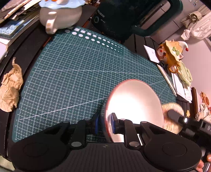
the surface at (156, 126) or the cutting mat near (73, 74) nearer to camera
Comparing how far the surface at (156, 126) and the cutting mat near (73, 74) are from the camera, the nearer is the surface at (156, 126).
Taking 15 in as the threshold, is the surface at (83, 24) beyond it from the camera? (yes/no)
No.
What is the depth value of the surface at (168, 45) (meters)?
The surface at (168, 45) sits 0.290 m from the camera.
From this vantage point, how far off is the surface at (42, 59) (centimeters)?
The depth of the surface at (42, 59) is 15.4 cm.
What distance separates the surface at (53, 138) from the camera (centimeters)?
Measured from the camera, the surface at (53, 138) is 6.2 cm away.
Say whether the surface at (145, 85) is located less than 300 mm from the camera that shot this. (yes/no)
Yes.
